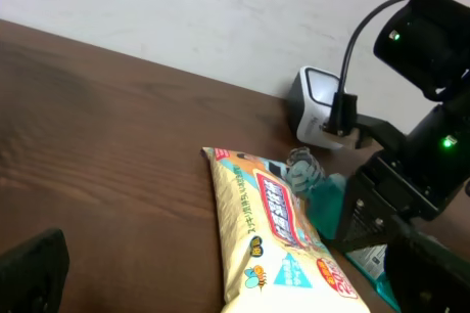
I'd like the distance from the camera to the yellow wipes packet at (282, 275).
1: 99.6 cm
2: 25.1 cm
3: 12.6 cm
4: 50.0 cm
2

I'd like to know the vertical offset, gripper frame, from my fingers' line to the yellow wipes packet at (282, 275).
1: up: 13.8 cm
2: down: 13.8 cm
2

Which way, and how far, should the hand shift sideways to be centered on the yellow wipes packet at (282, 275)?
1: right: 4.4 cm
2: left: 4.4 cm
1

